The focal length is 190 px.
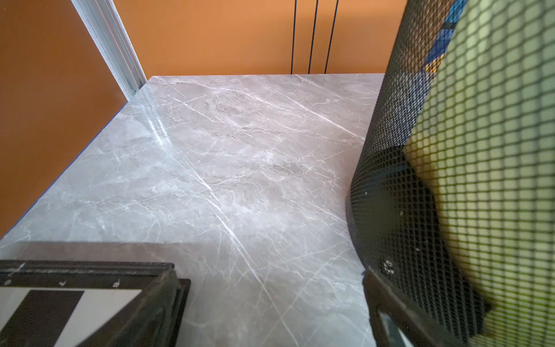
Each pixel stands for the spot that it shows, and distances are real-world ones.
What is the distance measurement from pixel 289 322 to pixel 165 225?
136 mm

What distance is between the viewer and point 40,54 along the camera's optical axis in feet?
0.84

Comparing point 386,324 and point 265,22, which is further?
point 265,22

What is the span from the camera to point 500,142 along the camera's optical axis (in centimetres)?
7.6

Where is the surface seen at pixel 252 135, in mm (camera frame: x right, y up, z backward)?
(-27, 47, -275)

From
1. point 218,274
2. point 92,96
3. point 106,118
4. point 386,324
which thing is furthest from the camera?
point 106,118

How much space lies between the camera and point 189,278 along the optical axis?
158mm

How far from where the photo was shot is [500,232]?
0.274 feet

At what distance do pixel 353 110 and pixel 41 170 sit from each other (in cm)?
44.3

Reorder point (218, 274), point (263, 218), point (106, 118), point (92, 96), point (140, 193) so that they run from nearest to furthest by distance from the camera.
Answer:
point (218, 274)
point (263, 218)
point (140, 193)
point (92, 96)
point (106, 118)

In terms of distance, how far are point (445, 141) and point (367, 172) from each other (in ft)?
0.22

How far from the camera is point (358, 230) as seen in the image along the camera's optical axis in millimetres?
170

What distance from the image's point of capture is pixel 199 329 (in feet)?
0.45

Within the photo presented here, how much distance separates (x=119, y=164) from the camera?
0.24 meters

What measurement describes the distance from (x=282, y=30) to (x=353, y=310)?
414mm

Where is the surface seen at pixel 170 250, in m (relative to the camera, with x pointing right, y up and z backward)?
(-0.089, -0.067, -0.172)

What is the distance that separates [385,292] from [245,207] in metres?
0.14

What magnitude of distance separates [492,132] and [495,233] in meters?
0.04

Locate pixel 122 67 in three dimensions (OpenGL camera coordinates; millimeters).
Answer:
(-290, 187, -377)

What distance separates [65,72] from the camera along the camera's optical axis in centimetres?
28.5

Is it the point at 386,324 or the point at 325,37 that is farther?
the point at 325,37

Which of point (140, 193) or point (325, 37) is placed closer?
point (140, 193)

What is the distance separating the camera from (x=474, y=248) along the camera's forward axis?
9.5 cm
